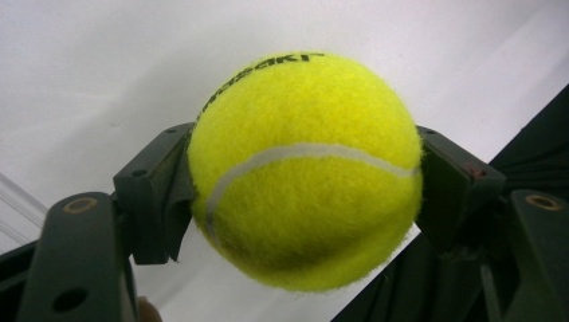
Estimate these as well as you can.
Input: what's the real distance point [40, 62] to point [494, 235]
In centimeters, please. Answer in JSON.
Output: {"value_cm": 16.7}
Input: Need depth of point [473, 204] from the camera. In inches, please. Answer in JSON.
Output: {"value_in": 2.4}
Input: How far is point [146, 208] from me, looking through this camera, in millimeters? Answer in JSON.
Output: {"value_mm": 65}
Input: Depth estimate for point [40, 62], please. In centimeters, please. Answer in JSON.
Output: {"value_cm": 12.0}
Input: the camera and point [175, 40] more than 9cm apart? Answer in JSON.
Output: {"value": true}
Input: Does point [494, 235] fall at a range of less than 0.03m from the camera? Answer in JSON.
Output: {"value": false}
